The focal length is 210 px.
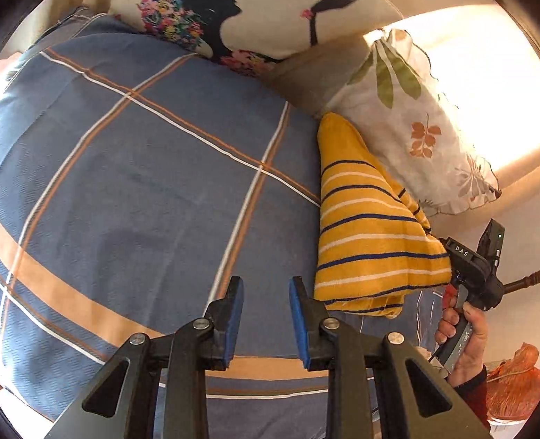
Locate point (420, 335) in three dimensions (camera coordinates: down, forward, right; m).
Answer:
(0.281, 0.370, 0.378)

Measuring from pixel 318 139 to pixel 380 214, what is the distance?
16.8 cm

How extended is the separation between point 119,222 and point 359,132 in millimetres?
364

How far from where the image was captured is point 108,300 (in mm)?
125

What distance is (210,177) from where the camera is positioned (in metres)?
0.210

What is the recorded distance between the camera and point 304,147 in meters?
0.308

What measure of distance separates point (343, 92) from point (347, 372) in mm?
370

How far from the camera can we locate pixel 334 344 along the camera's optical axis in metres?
0.068

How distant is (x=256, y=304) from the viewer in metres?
0.193

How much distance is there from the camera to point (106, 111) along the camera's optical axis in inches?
6.34

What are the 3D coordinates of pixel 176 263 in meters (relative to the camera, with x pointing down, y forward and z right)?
(0.038, 0.167, -0.080)

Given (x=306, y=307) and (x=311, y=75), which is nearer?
(x=306, y=307)

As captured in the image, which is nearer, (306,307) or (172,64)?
(306,307)

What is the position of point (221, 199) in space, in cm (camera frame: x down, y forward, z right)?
(-2.0, 21.0, -4.8)

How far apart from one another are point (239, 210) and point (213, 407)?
20.1 cm

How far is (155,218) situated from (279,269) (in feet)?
0.437

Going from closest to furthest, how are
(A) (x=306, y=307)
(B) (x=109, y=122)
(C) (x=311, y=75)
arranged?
(A) (x=306, y=307)
(B) (x=109, y=122)
(C) (x=311, y=75)

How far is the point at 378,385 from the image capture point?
57mm

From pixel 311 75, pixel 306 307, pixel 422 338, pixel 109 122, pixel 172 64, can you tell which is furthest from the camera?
pixel 422 338

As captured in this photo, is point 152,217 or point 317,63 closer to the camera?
point 152,217

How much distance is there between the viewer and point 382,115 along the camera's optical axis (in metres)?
0.271

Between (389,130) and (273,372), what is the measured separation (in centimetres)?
37.3

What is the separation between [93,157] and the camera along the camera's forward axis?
5.76 inches
